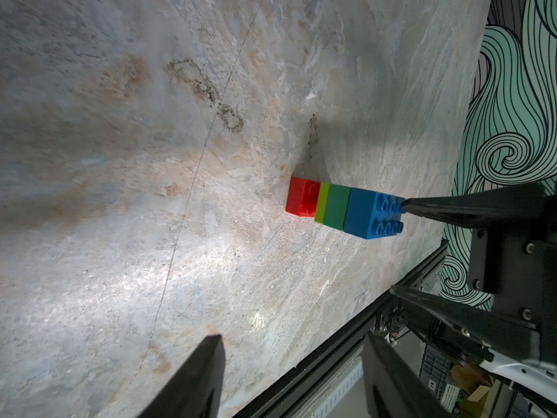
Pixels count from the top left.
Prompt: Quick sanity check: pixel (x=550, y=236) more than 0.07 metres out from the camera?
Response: Yes.

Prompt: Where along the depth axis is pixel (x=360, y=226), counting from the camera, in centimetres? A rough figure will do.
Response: Roughly 17 centimetres.

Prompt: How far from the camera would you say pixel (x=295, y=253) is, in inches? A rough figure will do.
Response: Roughly 10 inches.

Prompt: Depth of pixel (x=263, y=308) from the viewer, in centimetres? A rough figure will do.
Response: Roughly 23 centimetres.

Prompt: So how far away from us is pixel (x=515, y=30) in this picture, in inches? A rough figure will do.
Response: Roughly 19 inches.

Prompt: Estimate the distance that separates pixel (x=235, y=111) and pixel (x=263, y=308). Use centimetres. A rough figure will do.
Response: Roughly 17 centimetres.

